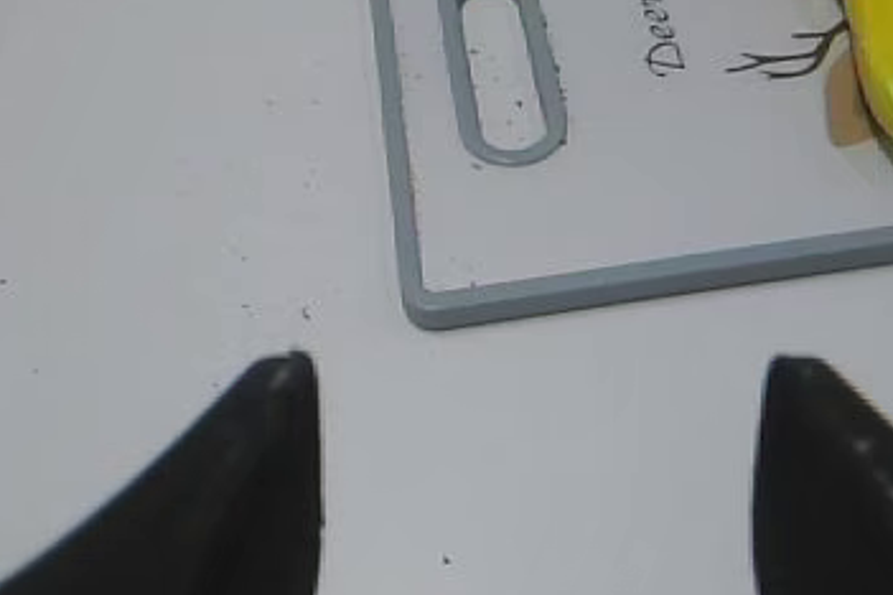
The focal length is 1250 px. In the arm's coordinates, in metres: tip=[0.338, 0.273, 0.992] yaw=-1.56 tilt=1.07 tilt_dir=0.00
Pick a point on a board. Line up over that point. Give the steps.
Board: pixel (711, 260)
Spot straight below the gripper: below the image
Offset right in the image ≈ 0.070 m
Offset up in the image ≈ 0.183 m
Image right, in the arm's axes = (cos(yaw), sin(yaw)) = (cos(-1.56), sin(-1.56)) = (0.011, -1.000)
Image up, in the arm's axes = (-sin(yaw), cos(yaw)) = (1.000, 0.011)
Move = offset right × image right + offset up × image up = 0.070 × (0.011, -1.000) + 0.183 × (1.000, 0.011) = (0.184, -0.068) m
Goal = tip + move = (0.338, 0.273) + (0.184, -0.068) = (0.522, 0.205) m
Distance to move = √(0.184² + (-0.068)²) = 0.196 m
Already lined up (within 0.02 m)? 0.196 ≥ 0.02, so no
